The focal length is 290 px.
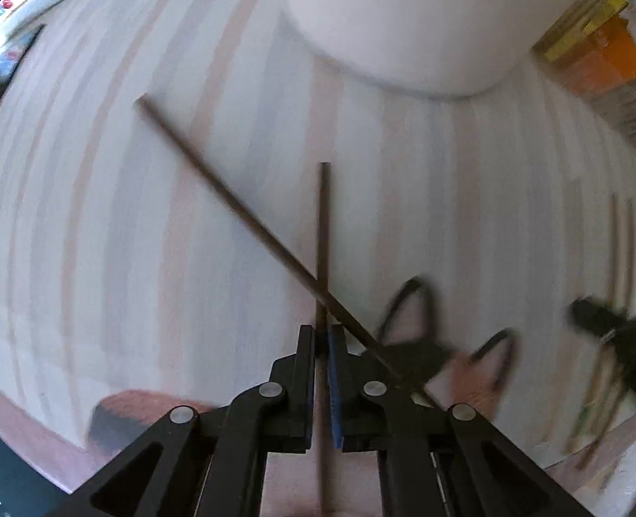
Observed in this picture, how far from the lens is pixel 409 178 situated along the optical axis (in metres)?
0.119

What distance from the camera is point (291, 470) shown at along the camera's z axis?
0.389 feet

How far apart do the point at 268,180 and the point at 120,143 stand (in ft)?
0.305

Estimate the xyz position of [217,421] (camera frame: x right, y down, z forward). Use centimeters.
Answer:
(-2.7, 4.3, 6.4)

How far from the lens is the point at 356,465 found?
0.386 feet

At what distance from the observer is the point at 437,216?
0.120m

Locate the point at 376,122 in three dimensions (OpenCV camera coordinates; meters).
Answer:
(0.027, -0.063, 0.119)

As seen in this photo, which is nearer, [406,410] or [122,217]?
[406,410]

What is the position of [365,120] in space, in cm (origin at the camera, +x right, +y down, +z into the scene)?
(2.1, -6.3, 11.9)

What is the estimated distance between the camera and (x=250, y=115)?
0.119m

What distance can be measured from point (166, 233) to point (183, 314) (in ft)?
0.126

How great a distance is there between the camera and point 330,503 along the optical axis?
11.8cm

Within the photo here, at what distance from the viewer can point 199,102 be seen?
0.121 m

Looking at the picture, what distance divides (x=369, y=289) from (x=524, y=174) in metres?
0.111

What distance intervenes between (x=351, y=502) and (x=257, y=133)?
0.653 feet

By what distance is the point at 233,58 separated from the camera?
0.399 feet

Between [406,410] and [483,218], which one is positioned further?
[483,218]

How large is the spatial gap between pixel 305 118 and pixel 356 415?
4.60 inches

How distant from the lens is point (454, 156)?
0.120 metres

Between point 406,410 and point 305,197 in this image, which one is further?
point 305,197

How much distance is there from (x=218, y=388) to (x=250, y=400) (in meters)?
0.064
